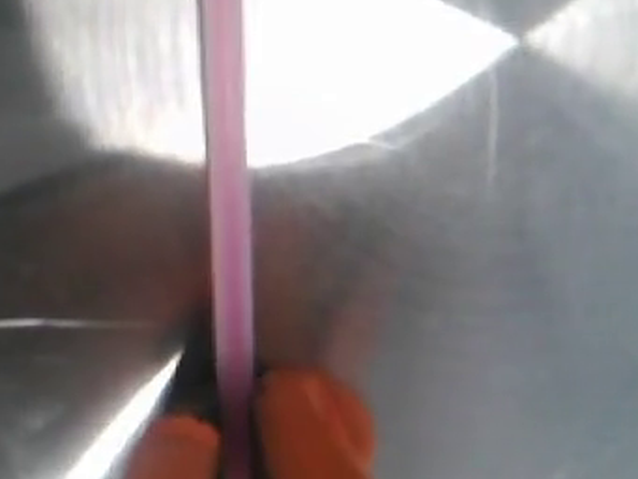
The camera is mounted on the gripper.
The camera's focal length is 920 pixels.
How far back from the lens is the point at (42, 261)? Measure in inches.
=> 3.8
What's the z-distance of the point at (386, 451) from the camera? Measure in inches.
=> 4.5
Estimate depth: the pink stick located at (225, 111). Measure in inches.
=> 3.8
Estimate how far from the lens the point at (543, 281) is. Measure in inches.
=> 4.3
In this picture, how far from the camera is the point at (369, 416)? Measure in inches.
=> 4.4
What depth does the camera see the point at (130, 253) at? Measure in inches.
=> 3.9
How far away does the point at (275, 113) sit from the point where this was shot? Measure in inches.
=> 3.8
